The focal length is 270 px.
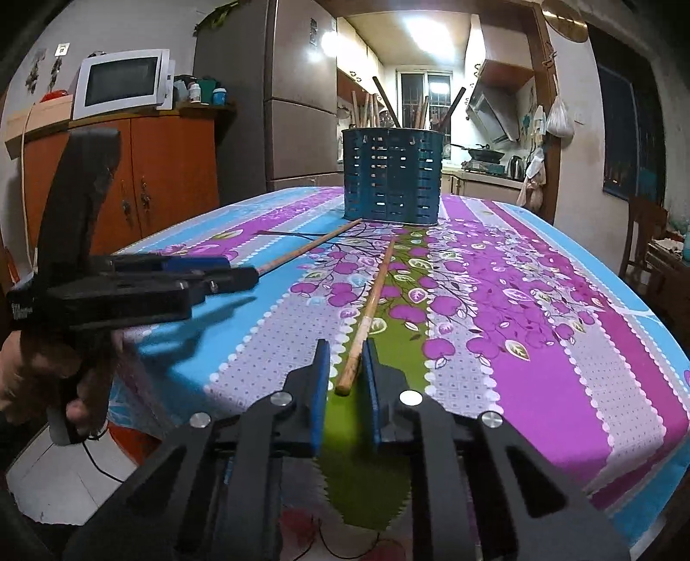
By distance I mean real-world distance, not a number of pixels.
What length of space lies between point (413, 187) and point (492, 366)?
0.940 feet

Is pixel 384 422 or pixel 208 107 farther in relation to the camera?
pixel 208 107

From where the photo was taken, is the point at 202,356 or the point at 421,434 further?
the point at 202,356

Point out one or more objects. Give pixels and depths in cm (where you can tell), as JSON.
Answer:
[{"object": "orange cabinet", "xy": [129, 172]}, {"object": "thin dark stick", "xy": [281, 233], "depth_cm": 34.1}, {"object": "blue perforated utensil holder", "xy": [390, 177], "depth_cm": 34.7}]

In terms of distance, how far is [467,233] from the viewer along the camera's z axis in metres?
0.343

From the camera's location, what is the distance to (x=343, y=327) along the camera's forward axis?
15.7 cm

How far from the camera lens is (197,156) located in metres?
0.853

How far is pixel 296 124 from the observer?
99.9 centimetres

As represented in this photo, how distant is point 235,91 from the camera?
34.45 inches

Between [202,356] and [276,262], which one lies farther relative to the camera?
[276,262]

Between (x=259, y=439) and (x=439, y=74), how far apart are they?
413.9 cm

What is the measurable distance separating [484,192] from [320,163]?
1078mm

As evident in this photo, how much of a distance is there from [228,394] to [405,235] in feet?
0.910

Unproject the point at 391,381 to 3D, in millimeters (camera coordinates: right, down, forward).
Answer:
(16, 34, 89)

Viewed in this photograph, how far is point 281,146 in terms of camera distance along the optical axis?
964 mm

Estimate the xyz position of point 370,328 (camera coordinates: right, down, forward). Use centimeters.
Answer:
(1.4, 2.5, 15.6)

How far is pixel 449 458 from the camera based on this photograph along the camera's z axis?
0.052 meters

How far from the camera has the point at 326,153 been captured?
1270 millimetres
